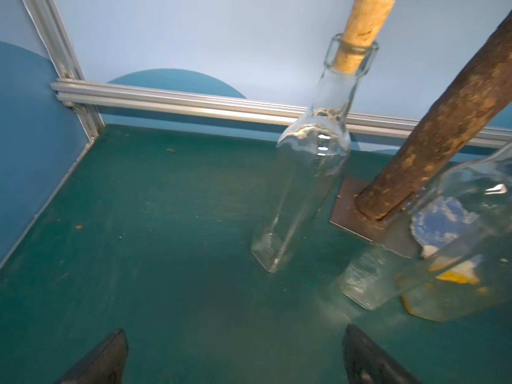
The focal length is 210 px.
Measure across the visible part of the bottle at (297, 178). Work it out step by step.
Real span ≈ 25.6 cm
Endpoints: (257, 259), (363, 47)
Span in the image = √((363 − 257)² + (259 − 47)²) = 237 px
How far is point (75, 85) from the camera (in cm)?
40.8
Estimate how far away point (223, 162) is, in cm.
44.9
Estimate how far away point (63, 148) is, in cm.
44.6
